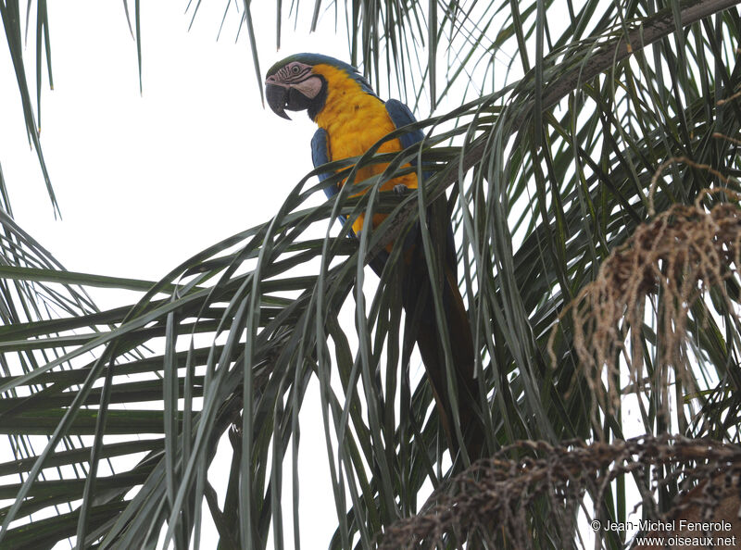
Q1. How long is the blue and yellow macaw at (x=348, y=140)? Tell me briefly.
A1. Looks like 0.79 m.

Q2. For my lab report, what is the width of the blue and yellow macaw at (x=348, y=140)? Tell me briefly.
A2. About 0.17 m, judging by the image.

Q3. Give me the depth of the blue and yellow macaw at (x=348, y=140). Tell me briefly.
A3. Estimated at 2.38 m.

